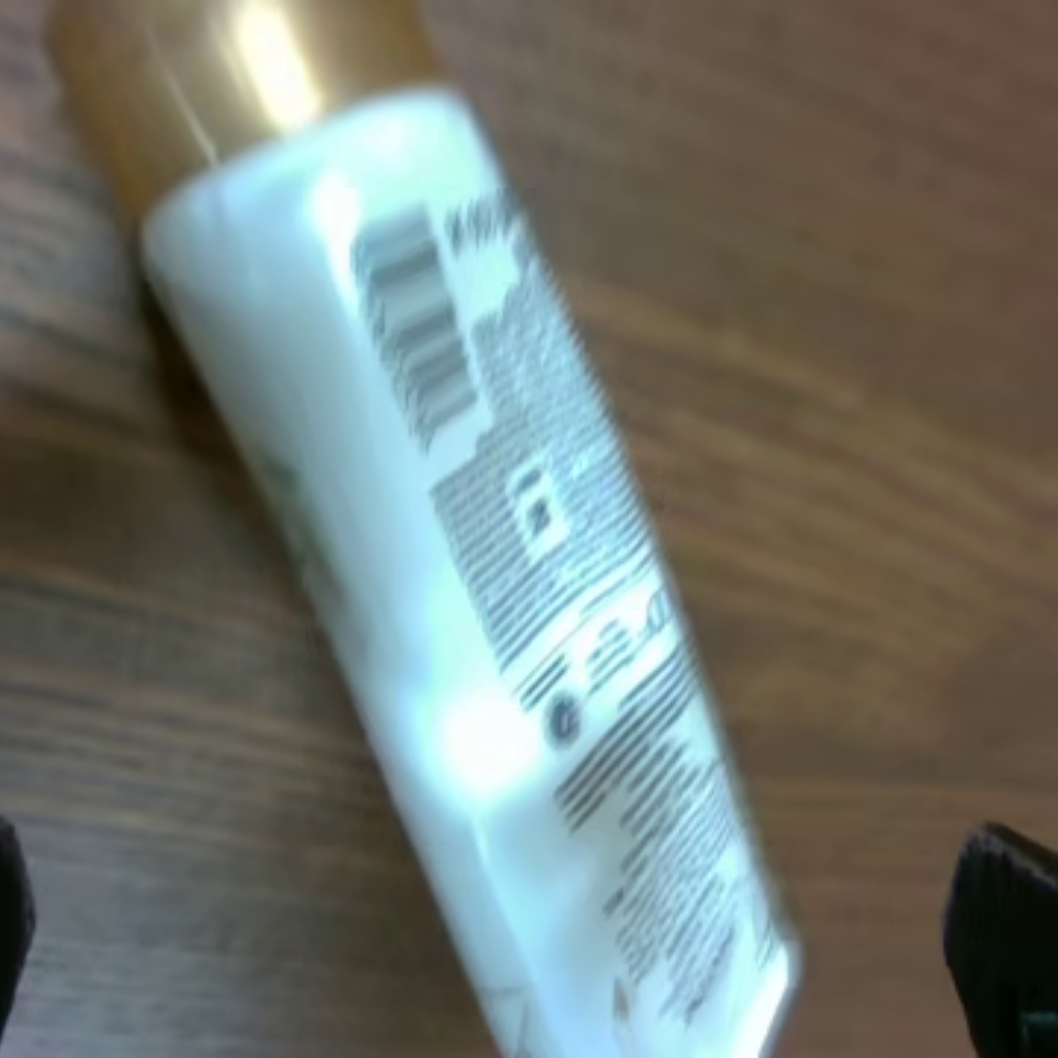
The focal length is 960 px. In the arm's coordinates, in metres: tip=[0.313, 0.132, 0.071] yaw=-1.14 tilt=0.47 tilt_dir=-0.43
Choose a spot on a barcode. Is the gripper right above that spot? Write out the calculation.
Barcode: at (407, 304)
Going straight down, the gripper lands at: (379, 741)
Error right in the picture ≈ 0.002 m
Error up in the picture ≈ 0.059 m
Picture right, in the arm's axes = (cos(yaw), sin(yaw)) = (cos(-1.14), sin(-1.14)) = (0.418, -0.909)
Picture up, in the arm's axes = (-sin(yaw), cos(yaw)) = (0.909, 0.418)
Move = error right × picture right + error up × picture up = 0.002 × (0.418, -0.909) + 0.059 × (0.909, 0.418) = (0.054, 0.023) m
Goal = tip + move = (0.313, 0.132) + (0.054, 0.023) = (0.367, 0.155) m
Distance to move = √(0.054² + 0.023²) = 0.059 m
Lined up (within 0.02 m)? 0.059 ≥ 0.02, so no
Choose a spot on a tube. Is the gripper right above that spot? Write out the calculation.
Tube: at (465, 501)
Going straight down, the gripper lands at: (379, 741)
Error right in the picture ≈ 0.010 m
Error up in the picture ≈ 0.034 m
Picture right, in the arm's axes = (cos(yaw), sin(yaw)) = (cos(-1.14), sin(-1.14)) = (0.418, -0.909)
Picture up, in the arm's axes = (-sin(yaw), cos(yaw)) = (0.909, 0.418)
Move = error right × picture right + error up × picture up = 0.010 × (0.418, -0.909) + 0.034 × (0.909, 0.418) = (0.035, 0.005) m
Goal = tip + move = (0.313, 0.132) + (0.035, 0.005) = (0.348, 0.137) m
Distance to move = √(0.035² + 0.005²) = 0.035 m
Lined up (within 0.02 m)? 0.035 ≥ 0.02, so no
